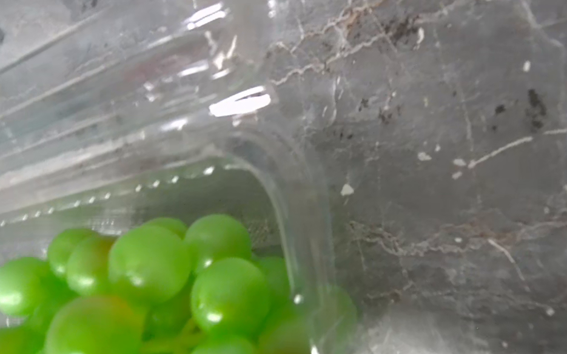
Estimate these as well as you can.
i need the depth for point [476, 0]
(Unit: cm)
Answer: 11.2 centimetres
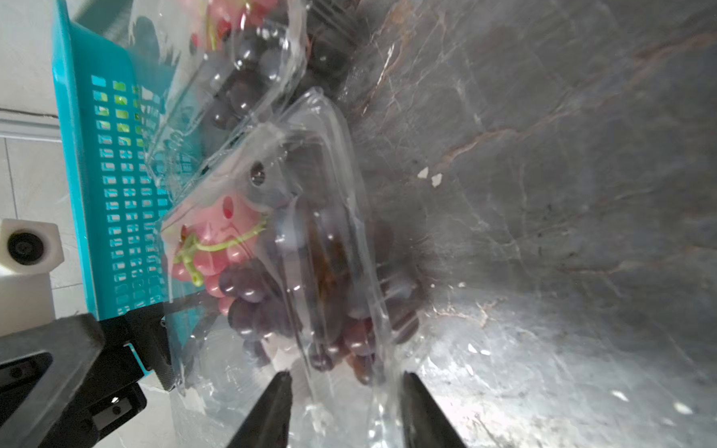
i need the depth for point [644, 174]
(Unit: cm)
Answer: 8.6 centimetres
